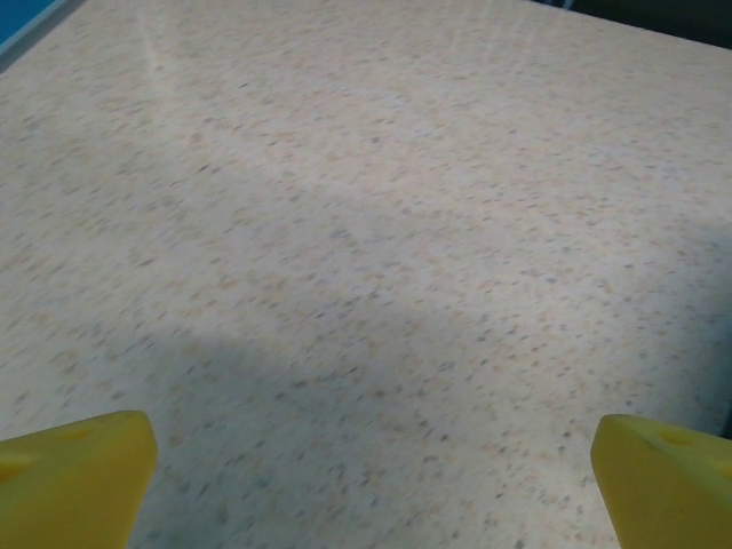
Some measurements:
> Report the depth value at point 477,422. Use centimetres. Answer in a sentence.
The estimated depth of point 477,422 from the camera is 18.3 centimetres.
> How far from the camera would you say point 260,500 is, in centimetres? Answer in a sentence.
The range from the camera to point 260,500 is 15.6 centimetres.
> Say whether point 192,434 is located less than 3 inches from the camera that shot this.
no
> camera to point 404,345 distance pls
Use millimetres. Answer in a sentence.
Point 404,345 appears at a camera distance of 197 millimetres.
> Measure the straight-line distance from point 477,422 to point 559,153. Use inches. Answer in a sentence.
The Euclidean distance from point 477,422 to point 559,153 measures 7.7 inches.
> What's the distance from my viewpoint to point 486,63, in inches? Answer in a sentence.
The camera is separated from point 486,63 by 13.4 inches.
